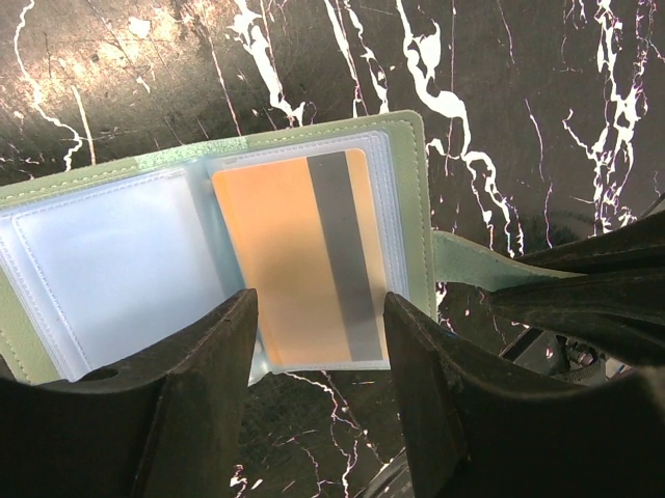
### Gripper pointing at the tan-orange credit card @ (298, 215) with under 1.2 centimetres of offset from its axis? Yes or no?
No

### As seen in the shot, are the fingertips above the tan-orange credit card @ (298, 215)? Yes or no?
No

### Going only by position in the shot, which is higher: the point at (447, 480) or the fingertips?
The fingertips

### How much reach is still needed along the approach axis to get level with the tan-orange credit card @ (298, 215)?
1.7 centimetres

